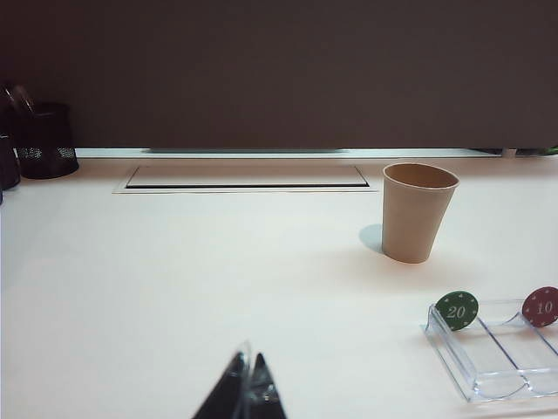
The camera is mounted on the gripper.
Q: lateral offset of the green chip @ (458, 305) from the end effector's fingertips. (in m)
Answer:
Right: 0.146 m.
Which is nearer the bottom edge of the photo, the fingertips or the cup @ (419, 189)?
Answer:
The fingertips.
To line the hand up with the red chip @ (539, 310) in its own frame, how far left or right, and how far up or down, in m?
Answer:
Right: 0.219 m, then down: 0.155 m.
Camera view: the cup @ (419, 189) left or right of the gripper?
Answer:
Right.
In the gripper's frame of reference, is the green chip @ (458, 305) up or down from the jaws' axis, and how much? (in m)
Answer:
Down: 0.144 m.
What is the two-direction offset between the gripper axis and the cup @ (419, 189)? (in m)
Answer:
Right: 0.134 m, then down: 0.087 m.
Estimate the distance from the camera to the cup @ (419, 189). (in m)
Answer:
0.379 m.
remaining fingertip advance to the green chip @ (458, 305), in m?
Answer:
0.181 m.
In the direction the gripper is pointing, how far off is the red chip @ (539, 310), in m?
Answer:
0.188 m.
